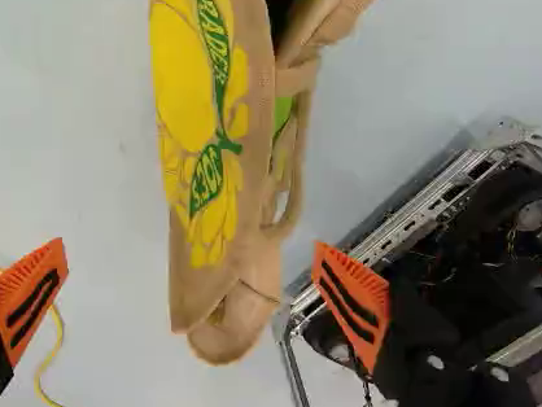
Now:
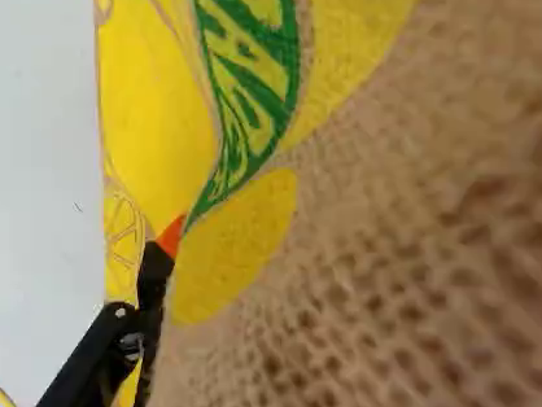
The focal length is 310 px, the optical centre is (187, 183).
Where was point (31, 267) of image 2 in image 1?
[86, 195]
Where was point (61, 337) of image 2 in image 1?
[101, 256]
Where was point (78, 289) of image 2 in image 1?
[116, 214]
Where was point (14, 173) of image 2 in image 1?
[84, 123]
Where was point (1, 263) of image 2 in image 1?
[66, 191]
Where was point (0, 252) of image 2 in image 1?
[67, 182]
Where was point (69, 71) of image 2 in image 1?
[124, 57]
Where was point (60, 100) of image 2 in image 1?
[117, 75]
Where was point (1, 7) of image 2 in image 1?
[89, 18]
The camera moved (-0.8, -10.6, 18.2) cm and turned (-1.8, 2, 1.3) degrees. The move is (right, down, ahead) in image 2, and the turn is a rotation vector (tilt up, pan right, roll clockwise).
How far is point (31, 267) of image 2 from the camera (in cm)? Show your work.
In image 1: (86, 195)
Lens distortion: small
With the camera's turn undone = (86, 195) rotated by (1.8, -2, -1.3) degrees = (74, 188)
Parallax in y = 188 - 267 = -79 px
Pixels from centre = 188 - 183 = 5 px
Depth = (focal length * move down - pixels from centre * move ahead) / parallax = (310 * (-10.6) - 5 * 18.2) / (-79) = (-3286 - 91) / (-79) = -3377 / (-79) = 42.7 cm
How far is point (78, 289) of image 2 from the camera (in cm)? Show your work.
In image 1: (116, 214)
Lens distortion: small
With the camera's turn undone = (116, 214) rotated by (1.8, -2, -1.3) degrees = (105, 206)
Parallax in y = 206 - 289 = -83 px
Pixels from centre = 206 - 183 = 23 px
Depth = (focal length * move down - pixels from centre * move ahead) / parallax = (310 * (-10.6) - 23 * 18.2) / (-83) = (-3286 - 418.6) / (-83) = -3704.6 / (-83) = 44.6 cm
